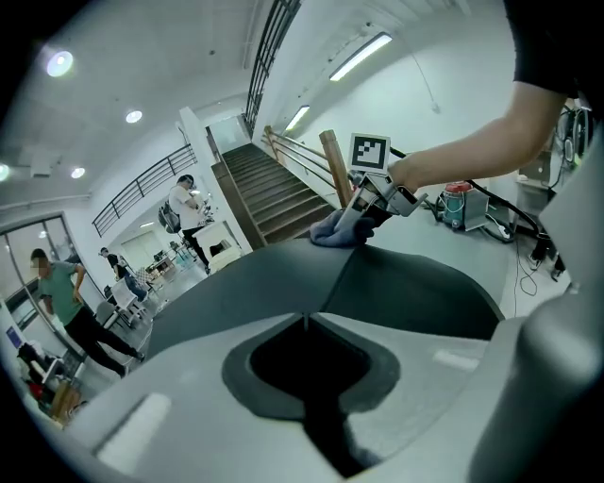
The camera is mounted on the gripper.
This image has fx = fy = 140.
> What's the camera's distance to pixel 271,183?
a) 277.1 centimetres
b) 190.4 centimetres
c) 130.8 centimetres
a
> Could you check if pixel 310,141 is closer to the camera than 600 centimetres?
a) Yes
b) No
a
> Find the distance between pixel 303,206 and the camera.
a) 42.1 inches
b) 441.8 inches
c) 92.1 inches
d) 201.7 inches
c
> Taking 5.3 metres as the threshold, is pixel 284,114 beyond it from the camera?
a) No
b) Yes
a
